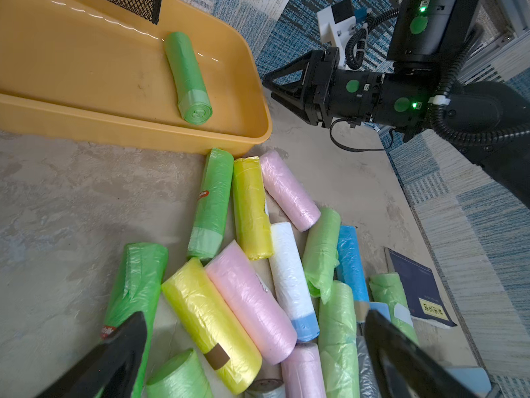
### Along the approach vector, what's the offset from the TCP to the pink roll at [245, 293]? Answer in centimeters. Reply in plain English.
Along the tool axis, the pink roll at [245, 293] sits beyond the tool tip by 11.2 centimeters.

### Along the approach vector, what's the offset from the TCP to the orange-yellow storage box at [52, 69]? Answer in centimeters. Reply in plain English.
Along the tool axis, the orange-yellow storage box at [52, 69] sits beyond the tool tip by 24.8 centimeters.

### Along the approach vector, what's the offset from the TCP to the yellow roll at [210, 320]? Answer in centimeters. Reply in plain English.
Along the tool axis, the yellow roll at [210, 320] sits beyond the tool tip by 8.1 centimeters.

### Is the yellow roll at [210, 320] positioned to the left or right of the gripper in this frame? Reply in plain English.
Relative to the gripper, the yellow roll at [210, 320] is on the left.

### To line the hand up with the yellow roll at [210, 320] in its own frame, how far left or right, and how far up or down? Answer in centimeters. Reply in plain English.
The in-plane displacement from the gripper axis to the yellow roll at [210, 320] amounts to 4.6 centimeters to the left and 11.7 centimeters down.

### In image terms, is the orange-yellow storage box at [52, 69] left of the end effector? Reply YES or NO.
YES

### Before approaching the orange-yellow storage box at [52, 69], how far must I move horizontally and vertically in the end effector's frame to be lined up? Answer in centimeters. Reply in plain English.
In the end effector's frame, pointing the fingers straight at the orange-yellow storage box at [52, 69] calls for a shift of 25.3 centimeters to the left and 9.2 centimeters up.

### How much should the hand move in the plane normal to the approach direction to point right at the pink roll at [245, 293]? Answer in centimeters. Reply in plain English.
In the gripper frame, pointing the fingers straight at the pink roll at [245, 293] calls for a shift of 1.3 centimeters to the left and 11.7 centimeters down.

